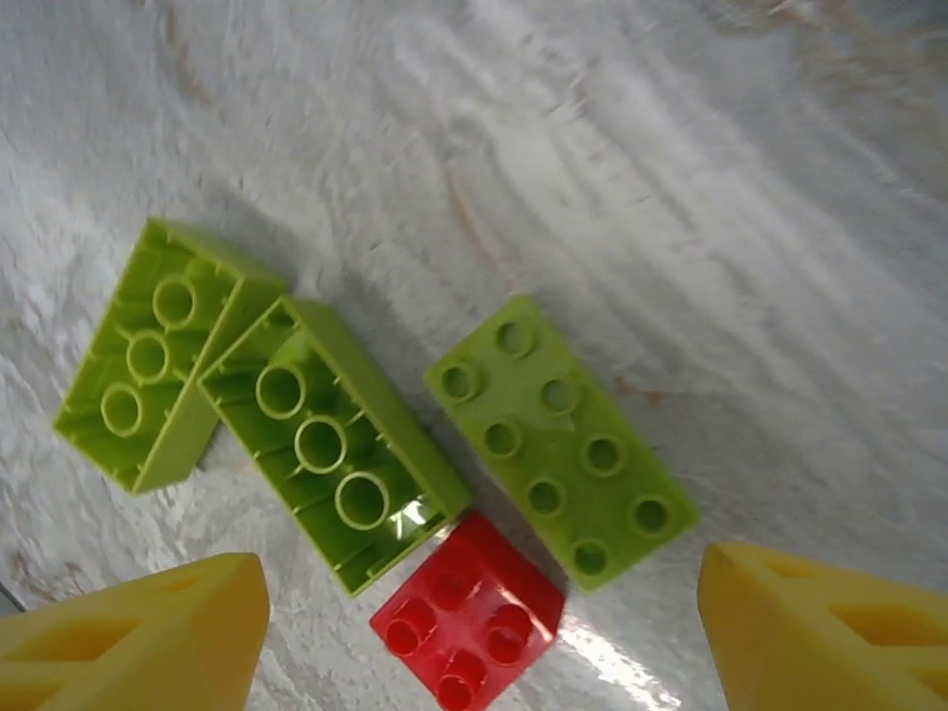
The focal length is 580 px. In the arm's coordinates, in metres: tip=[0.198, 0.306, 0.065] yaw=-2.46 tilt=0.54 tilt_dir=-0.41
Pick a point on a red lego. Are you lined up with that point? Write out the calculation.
Red lego: pixel (467, 608)
Going straight down, the gripper lands at: (526, 518)
Offset right in the image: about -0.012 m
Offset up in the image: about -0.019 m
Image right, in the arm's axes = (cos(yaw), sin(yaw)) = (cos(-2.46), sin(-2.46)) = (-0.777, -0.630)
Image up, in the arm's axes = (-sin(yaw), cos(yaw)) = (0.630, -0.777)
Move = offset right * image right + offset up * image up = -0.012 * (-0.777, -0.630) + (-0.019) * (0.630, -0.777) = (-0.003, 0.022) m
New position = tip + move = (0.198, 0.306) + (-0.003, 0.022) = (0.195, 0.328) m
Distance to move = sqrt((-0.003)^2 + 0.022^2) = 0.022 m
Lined up (within 0.02 m)? 0.022 >= 0.02, so no
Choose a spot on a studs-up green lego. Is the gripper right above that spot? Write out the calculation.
Studs-up green lego: pixel (563, 436)
Going straight down, the gripper lands at: (526, 518)
Offset right in the image: about 0.009 m
Offset up in the image: about 0.019 m
Image right, in the arm's axes = (cos(yaw), sin(yaw)) = (cos(-2.46), sin(-2.46)) = (-0.777, -0.630)
Image up, in the arm's axes = (-sin(yaw), cos(yaw)) = (0.630, -0.777)
Move = offset right * image right + offset up * image up = 0.009 * (-0.777, -0.630) + 0.019 * (0.630, -0.777) = (0.005, -0.020) m
New position = tip + move = (0.198, 0.306) + (0.005, -0.020) = (0.203, 0.286) m
Distance to move = sqrt(0.005^2 + (-0.020)^2) = 0.021 m
Lined up (within 0.02 m)? 0.021 >= 0.02, so no
